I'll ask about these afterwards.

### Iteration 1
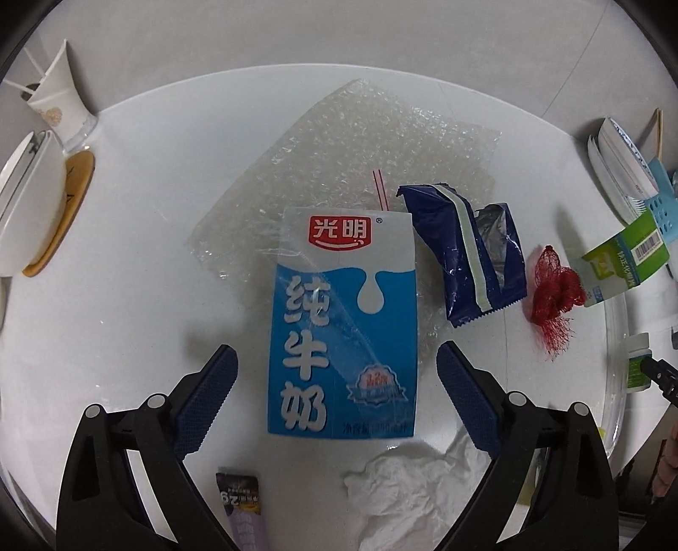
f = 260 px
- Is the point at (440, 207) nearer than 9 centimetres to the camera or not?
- No

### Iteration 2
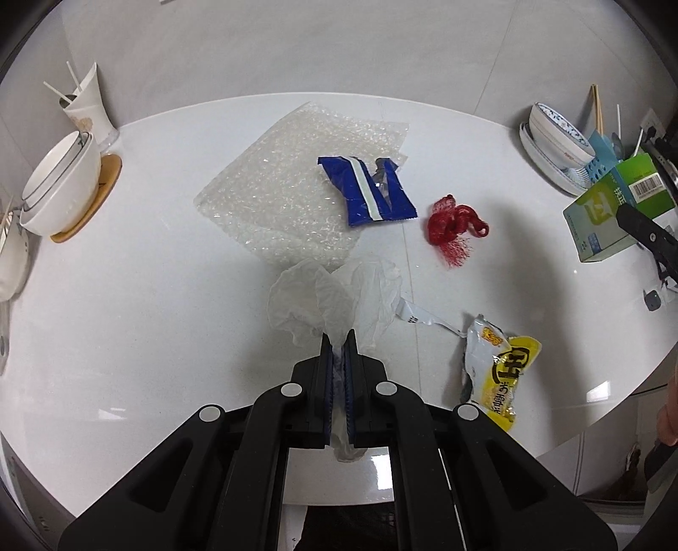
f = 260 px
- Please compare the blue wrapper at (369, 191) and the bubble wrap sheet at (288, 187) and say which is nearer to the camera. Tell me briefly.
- That would be the blue wrapper.
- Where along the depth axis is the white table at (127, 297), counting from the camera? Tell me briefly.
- 20.6 centimetres.
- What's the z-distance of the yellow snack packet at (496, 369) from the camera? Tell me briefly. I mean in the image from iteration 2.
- About 19.3 centimetres from the camera.
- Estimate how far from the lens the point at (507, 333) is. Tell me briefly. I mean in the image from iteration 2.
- Around 21.3 centimetres.
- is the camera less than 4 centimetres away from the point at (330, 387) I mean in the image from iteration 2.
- No
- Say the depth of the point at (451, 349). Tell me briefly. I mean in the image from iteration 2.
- That's 20.6 centimetres.
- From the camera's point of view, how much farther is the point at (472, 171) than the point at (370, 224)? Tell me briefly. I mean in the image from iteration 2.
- The gap is 5.3 centimetres.
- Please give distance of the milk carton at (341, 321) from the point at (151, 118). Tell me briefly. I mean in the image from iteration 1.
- My estimate is 33.4 centimetres.
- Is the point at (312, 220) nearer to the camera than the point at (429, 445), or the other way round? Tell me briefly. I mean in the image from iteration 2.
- The point at (429, 445) is nearer the lens.
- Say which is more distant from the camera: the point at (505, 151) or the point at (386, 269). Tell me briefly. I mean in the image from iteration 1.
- I think the point at (505, 151).
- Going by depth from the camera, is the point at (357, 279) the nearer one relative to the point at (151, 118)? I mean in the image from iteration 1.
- Yes
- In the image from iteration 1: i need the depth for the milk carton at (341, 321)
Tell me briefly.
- The camera is 10.8 centimetres from the milk carton at (341, 321).
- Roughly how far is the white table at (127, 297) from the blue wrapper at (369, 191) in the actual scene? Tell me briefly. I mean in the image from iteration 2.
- Just about 26.7 centimetres.
